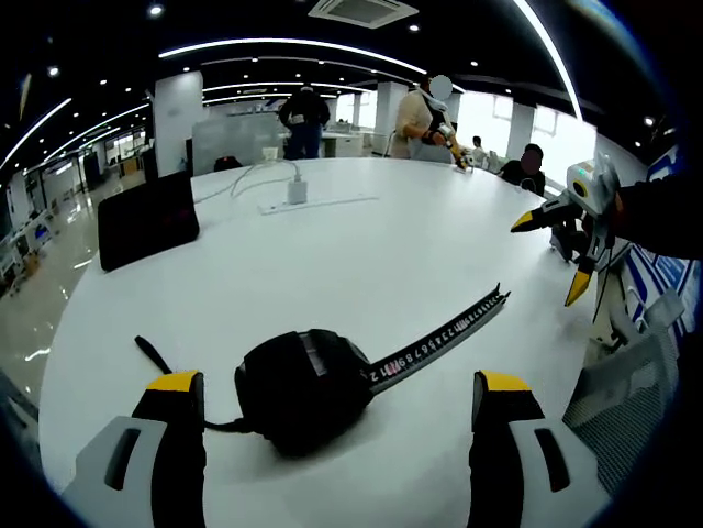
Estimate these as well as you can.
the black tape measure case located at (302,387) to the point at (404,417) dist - 4.7 inches
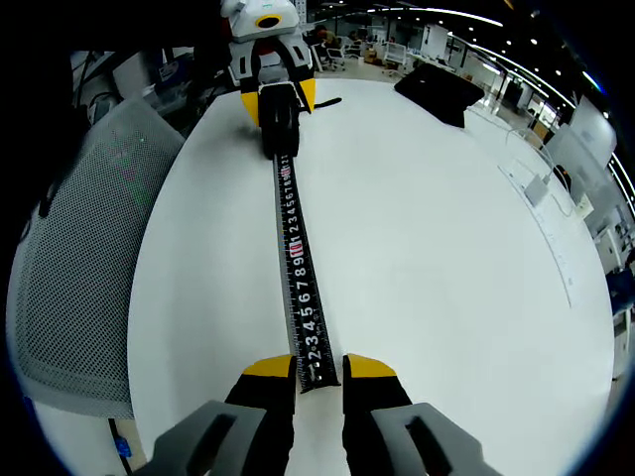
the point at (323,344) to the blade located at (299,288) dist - 1.8 inches
